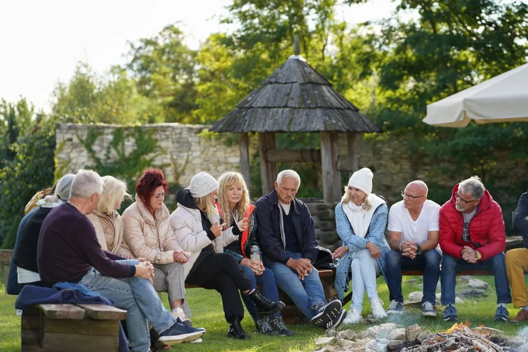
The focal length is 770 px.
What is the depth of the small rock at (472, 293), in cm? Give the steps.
Opposite edges: (459, 295), (487, 294)
Physical size ~ 33.4 cm
Size in pixels = sqrt((487 - 459)**2 + (295 - 294)**2) = 28 px
Distance = focal length * physical size / size in pixels = 770 * 33.4 / 28 = 918.5 cm
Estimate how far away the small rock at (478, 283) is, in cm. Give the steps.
Opposite edges: (467, 282), (488, 285)
Physical size ~ 26.6 cm
Size in pixels = sqrt((488 - 467)**2 + (285 - 282)**2) = 21 px
Distance = focal length * physical size / size in pixels = 770 * 26.6 / 21 = 975.3 cm
